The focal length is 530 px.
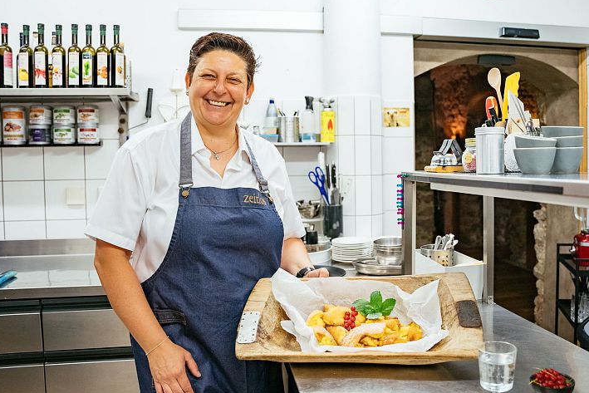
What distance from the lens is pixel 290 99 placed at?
3379 millimetres

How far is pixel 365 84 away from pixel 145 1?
1415 mm

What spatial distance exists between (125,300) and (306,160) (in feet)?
6.73

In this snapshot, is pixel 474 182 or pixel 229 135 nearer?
pixel 474 182

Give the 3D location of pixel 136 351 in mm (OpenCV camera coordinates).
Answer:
(-476, 469, 1658)

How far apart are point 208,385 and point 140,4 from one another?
2.47 meters

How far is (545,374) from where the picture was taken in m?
1.17

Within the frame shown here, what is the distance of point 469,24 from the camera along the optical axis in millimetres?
3477

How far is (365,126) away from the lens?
3.24 meters

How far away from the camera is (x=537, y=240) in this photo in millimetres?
4301

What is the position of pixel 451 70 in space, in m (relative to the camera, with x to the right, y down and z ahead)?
(2.00, -1.61, 6.64)

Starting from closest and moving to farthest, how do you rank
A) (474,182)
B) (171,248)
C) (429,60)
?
(474,182), (171,248), (429,60)

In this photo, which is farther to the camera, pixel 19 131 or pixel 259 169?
pixel 19 131

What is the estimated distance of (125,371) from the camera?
2596mm

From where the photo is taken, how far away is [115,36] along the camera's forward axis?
2987 millimetres

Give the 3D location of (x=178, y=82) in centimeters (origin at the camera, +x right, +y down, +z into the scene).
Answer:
(-69, -68, 320)

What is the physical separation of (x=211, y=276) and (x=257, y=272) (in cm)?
16

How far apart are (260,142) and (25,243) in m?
2.03

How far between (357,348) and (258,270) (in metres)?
0.49

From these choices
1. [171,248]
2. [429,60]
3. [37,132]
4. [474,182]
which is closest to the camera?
[474,182]

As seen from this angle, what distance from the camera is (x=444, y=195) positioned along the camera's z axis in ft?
23.2

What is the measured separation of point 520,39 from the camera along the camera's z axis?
11.7 feet
